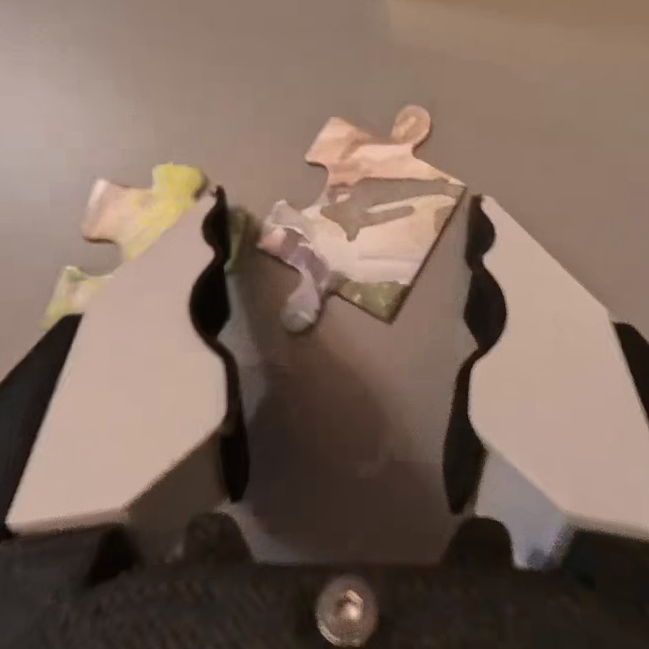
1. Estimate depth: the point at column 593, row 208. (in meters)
0.146
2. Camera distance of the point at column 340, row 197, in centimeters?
15.2
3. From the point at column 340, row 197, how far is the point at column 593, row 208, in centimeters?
7.3
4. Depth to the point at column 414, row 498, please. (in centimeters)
14.3
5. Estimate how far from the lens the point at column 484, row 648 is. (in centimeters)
5.2
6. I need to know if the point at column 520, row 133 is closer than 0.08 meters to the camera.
no
